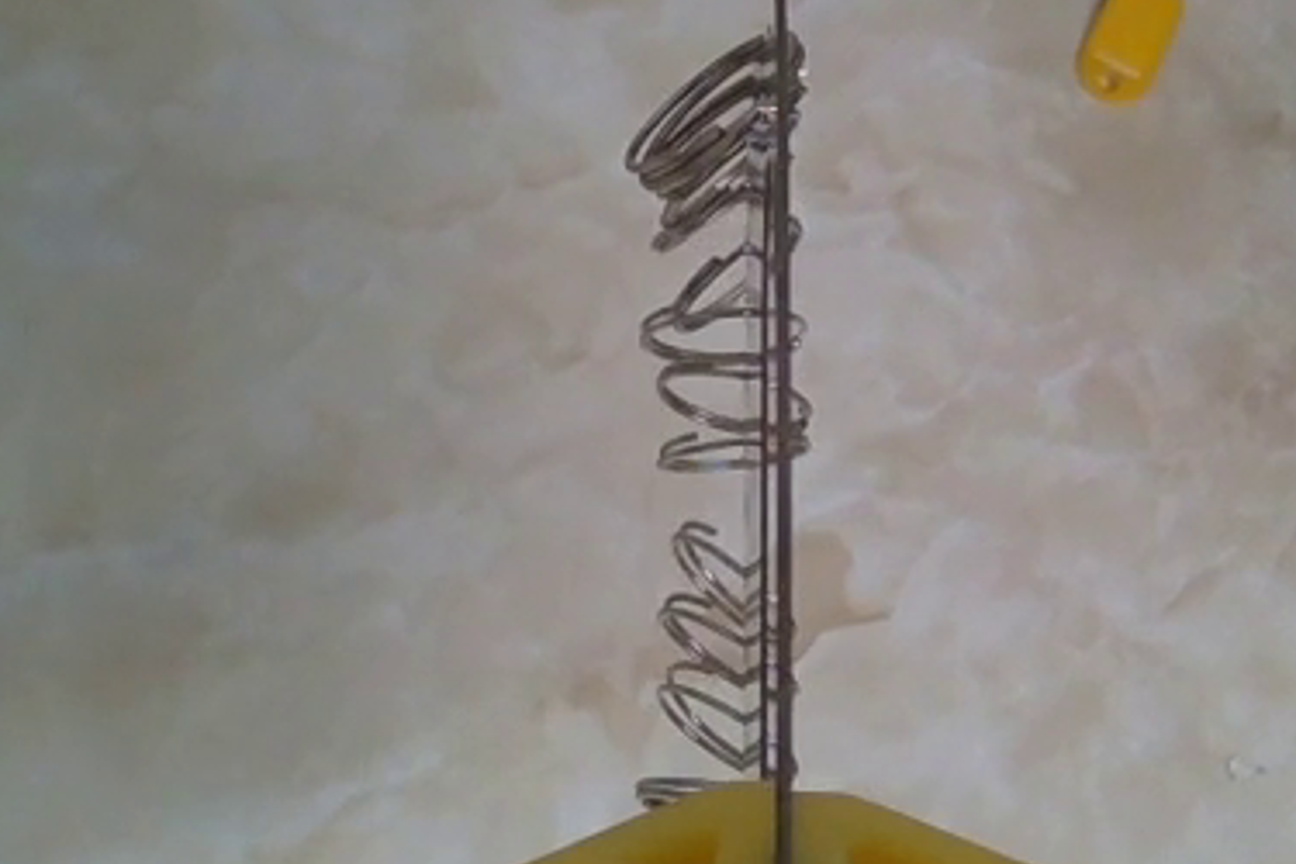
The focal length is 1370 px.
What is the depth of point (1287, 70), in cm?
42.9
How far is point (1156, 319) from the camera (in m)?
0.382
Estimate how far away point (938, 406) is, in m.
0.349
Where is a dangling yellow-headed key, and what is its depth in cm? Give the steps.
Pixel: (1131, 29)
Edge pixels: (1092, 11), (1178, 16)
Span in the image = sqrt((1178 - 1092)^2 + (16 - 11)^2) = 86 px
Actual span ≈ 2.7 cm
Depth = focal length * actual span / span in the image = 1370 * 2.7 / 86 = 43.0 cm
